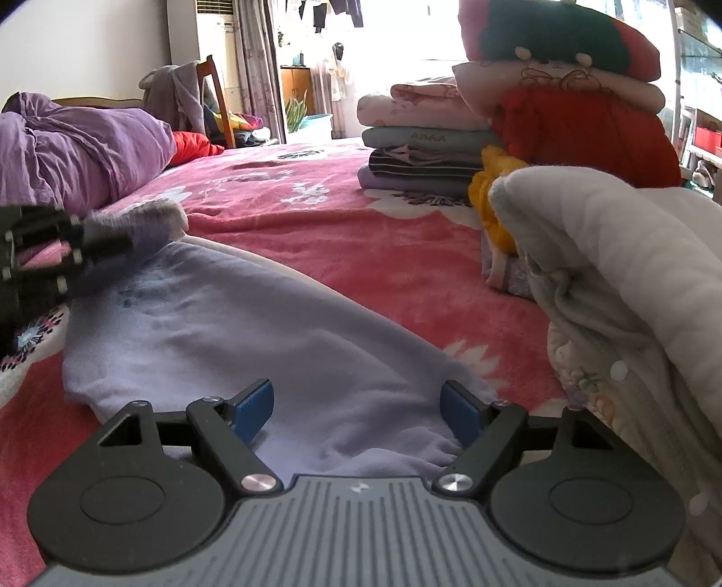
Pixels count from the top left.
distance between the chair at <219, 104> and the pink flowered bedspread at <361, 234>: 137 cm
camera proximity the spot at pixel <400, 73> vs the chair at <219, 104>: the chair at <219, 104>
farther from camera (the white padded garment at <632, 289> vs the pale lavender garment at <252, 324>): the pale lavender garment
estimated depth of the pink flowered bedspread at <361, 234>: 31 cm
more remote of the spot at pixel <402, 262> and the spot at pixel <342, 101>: the spot at pixel <342, 101>
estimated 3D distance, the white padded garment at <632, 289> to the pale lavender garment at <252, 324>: 17 cm
